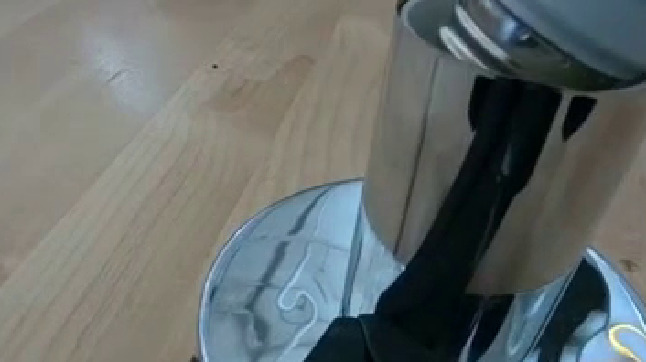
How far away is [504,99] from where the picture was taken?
8.3cm

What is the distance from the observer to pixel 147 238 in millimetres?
160

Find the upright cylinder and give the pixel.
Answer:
(506, 147)

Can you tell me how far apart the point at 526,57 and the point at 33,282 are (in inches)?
4.81

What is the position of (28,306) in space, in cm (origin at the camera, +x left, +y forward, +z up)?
(7.0, 13.5, -3.0)

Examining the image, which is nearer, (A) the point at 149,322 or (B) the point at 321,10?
(A) the point at 149,322

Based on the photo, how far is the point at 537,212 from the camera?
9.2 centimetres

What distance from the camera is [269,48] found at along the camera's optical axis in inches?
10.55

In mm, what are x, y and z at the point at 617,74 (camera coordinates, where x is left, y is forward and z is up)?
(-39, 82, 14)

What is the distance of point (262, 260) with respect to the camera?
13.3cm

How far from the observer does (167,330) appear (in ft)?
0.44

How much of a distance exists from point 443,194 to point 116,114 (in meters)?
0.15

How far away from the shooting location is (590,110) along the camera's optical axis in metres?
0.08

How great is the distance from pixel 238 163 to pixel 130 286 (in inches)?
2.43

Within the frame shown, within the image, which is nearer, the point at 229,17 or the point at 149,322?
the point at 149,322

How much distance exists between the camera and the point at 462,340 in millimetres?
104

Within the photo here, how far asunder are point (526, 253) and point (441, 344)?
2.2 centimetres

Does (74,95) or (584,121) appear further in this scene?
(74,95)
